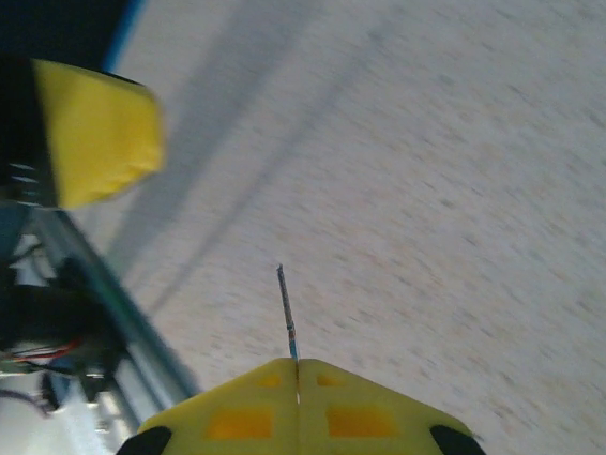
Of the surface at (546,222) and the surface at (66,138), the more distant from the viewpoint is the surface at (546,222).
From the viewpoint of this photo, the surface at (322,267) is 26 cm away.
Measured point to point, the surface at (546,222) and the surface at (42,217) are 68 cm apart.
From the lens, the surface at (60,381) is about 45 cm away.
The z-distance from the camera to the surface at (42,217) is 63 cm.
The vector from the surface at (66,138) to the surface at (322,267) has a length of 16 cm.
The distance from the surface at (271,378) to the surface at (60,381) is 47 cm.
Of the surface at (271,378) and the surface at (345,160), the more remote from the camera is the surface at (345,160).
